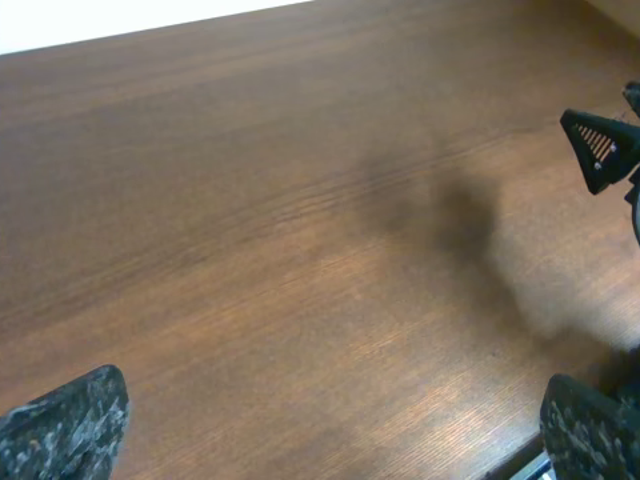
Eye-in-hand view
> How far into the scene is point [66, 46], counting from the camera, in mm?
626
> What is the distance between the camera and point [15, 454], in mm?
64
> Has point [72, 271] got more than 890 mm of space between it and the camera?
No
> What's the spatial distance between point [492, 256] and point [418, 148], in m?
0.184
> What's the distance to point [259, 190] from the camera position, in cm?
52.7
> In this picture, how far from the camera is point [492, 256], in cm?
51.1
